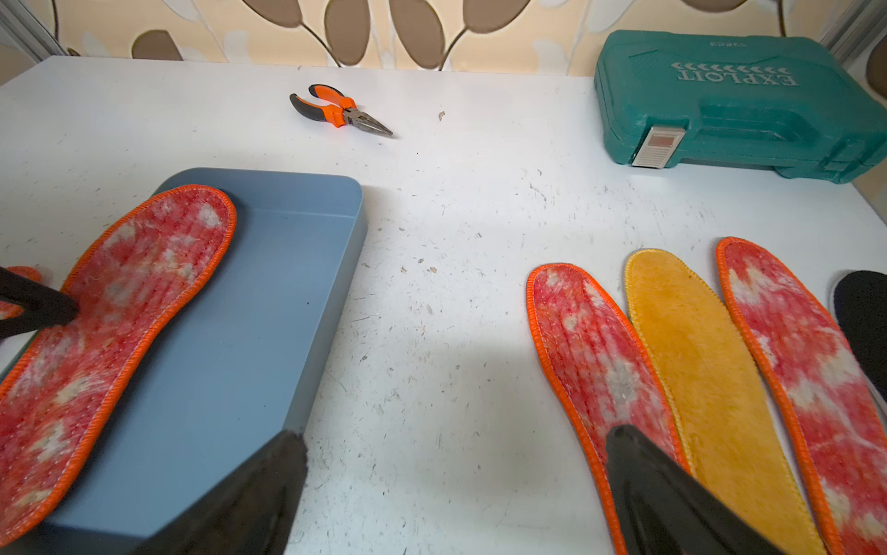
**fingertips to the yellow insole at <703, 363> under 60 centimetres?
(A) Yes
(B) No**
(A) Yes

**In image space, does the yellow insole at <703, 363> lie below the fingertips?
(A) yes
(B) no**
(B) no

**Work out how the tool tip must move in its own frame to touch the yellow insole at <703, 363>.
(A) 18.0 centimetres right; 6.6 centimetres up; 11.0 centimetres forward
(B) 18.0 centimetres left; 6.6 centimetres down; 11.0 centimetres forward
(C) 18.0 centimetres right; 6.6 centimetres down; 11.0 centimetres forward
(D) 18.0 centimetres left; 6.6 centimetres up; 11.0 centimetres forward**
(C) 18.0 centimetres right; 6.6 centimetres down; 11.0 centimetres forward

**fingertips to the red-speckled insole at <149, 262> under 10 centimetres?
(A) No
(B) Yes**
(A) No

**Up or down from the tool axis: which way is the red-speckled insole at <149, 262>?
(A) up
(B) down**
(B) down

